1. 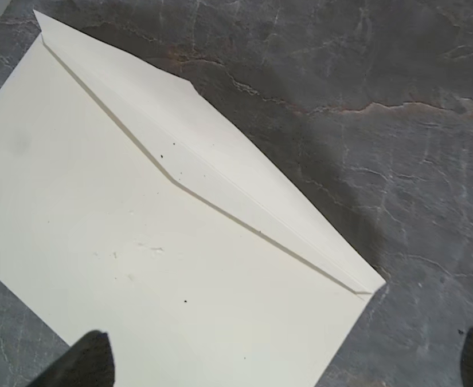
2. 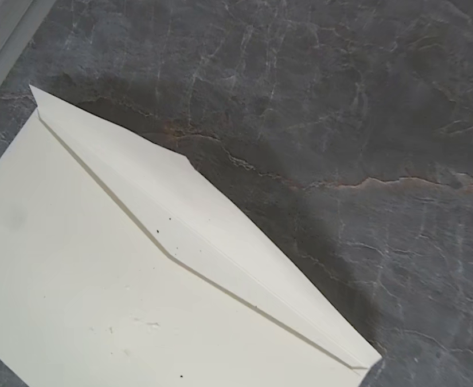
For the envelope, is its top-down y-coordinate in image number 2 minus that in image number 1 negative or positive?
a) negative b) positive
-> b
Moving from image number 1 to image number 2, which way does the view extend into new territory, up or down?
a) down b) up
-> b
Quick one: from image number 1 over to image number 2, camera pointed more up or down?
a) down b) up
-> b
